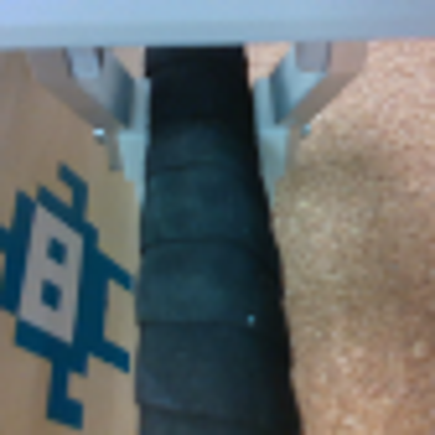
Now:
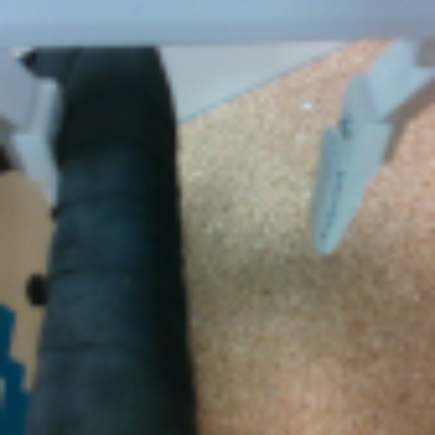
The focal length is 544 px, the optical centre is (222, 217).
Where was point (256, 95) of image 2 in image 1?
out of view
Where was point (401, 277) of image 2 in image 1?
out of view
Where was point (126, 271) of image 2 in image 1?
moved
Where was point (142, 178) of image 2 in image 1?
moved
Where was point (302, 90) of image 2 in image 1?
out of view
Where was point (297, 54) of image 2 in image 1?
out of view
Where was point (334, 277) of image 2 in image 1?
out of view
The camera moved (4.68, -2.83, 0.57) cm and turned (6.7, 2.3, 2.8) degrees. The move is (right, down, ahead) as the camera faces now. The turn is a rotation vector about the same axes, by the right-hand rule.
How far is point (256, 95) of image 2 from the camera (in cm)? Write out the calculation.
Match in image 1: out of view, so can't triangulate
Depth: about 36.5 cm
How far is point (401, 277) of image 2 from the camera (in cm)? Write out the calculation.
Match in image 1: out of view, so can't triangulate
Depth: about 24.9 cm
